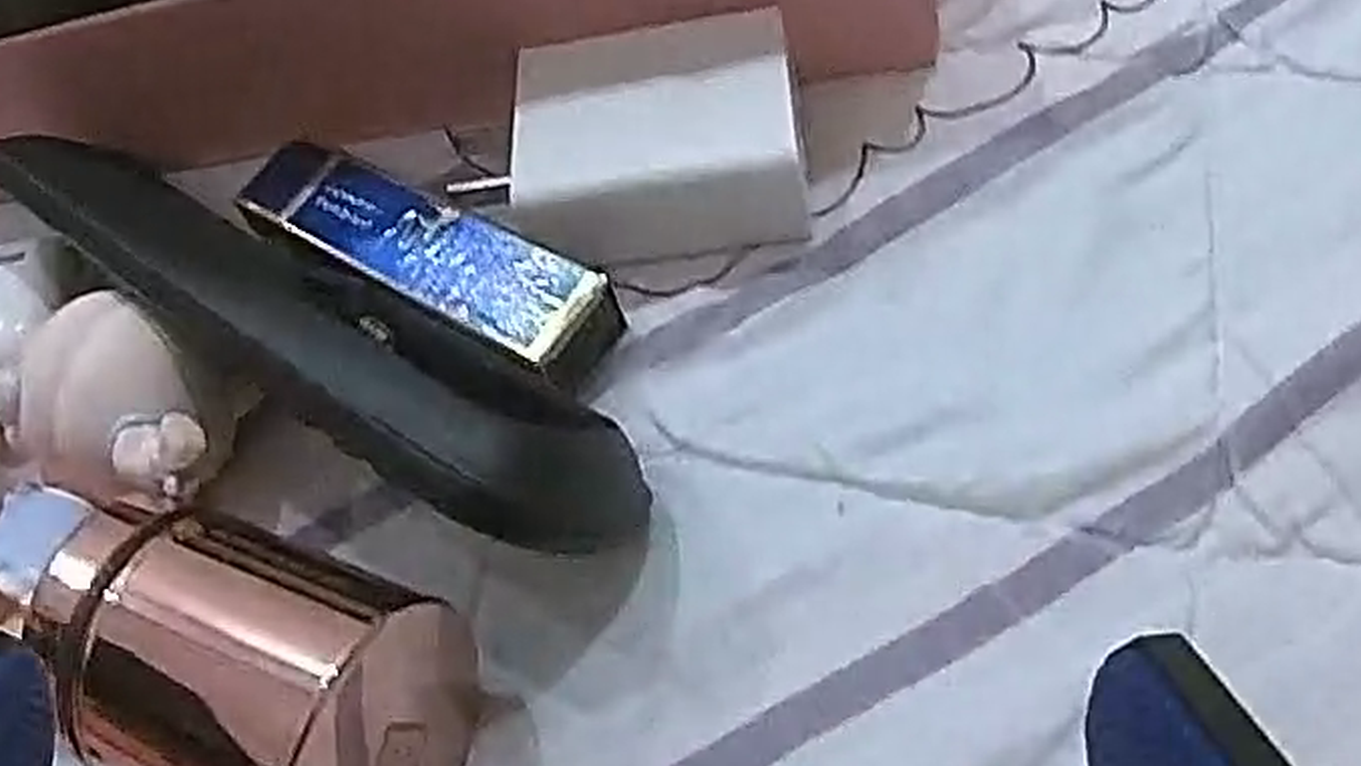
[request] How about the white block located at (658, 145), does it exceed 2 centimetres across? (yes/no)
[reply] yes
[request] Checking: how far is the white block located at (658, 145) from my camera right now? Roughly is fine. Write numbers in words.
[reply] twenty-one centimetres
